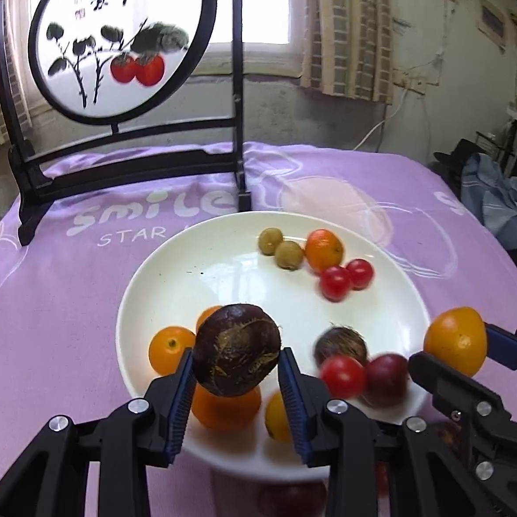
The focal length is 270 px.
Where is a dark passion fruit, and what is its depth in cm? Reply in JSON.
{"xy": [236, 350], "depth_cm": 9.8}
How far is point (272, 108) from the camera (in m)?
0.81
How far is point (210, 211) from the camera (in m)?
0.33
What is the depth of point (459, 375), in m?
0.08
